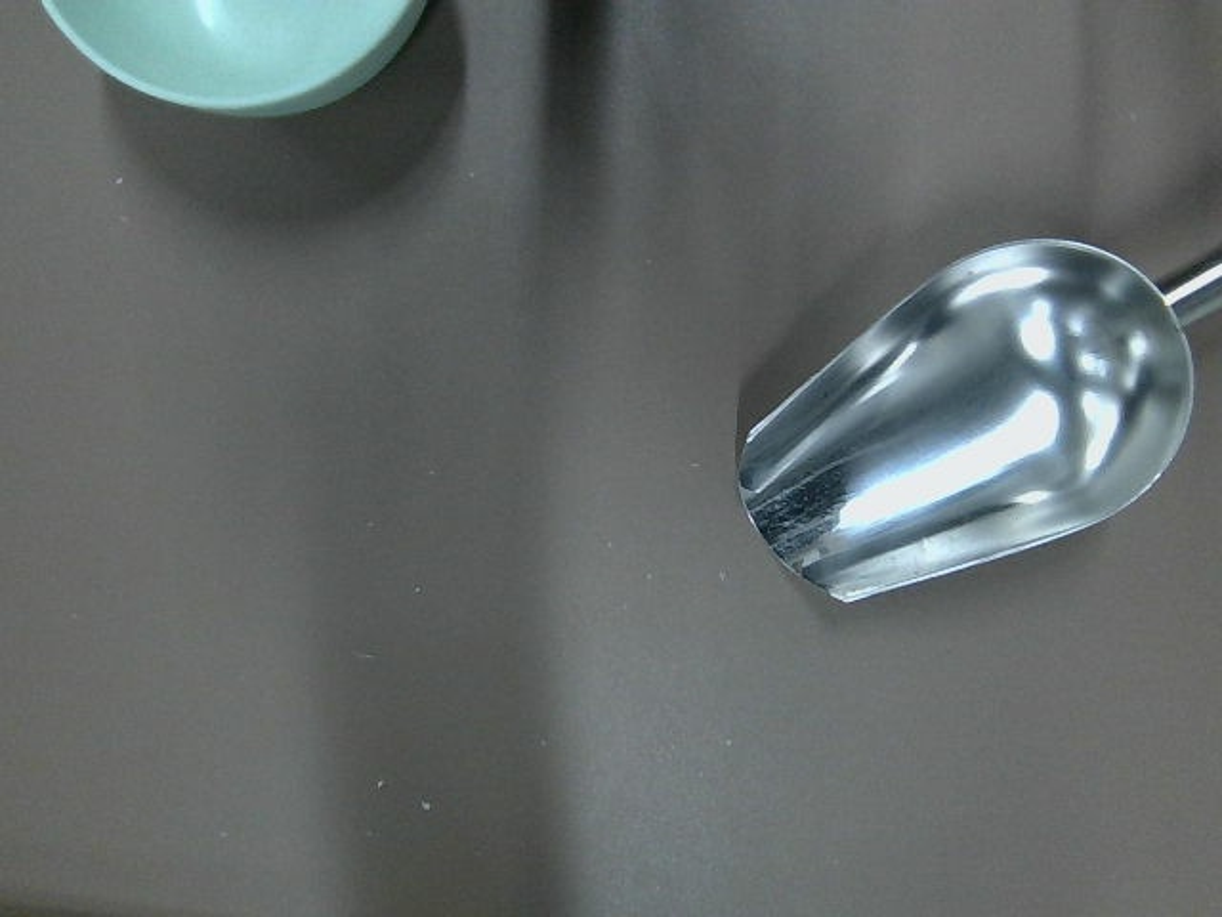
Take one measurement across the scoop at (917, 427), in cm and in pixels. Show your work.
Physical size: about 14.9 cm
Edges: (741, 487), (1184, 339)
Size in pixels = sqrt((1184 - 741)^2 + (487 - 339)^2) = 467 px
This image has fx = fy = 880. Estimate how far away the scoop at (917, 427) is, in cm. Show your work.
Distance from the camera = focal length * physical size / size in pixels = 880 * 14.9 / 467 = 28.1 cm
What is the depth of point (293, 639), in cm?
33.3
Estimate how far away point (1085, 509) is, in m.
0.296
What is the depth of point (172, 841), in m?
0.338
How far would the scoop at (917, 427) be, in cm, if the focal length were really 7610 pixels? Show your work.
Distance from the camera = focal length * physical size / size in pixels = 7610 * 14.9 / 467 = 242.8 cm
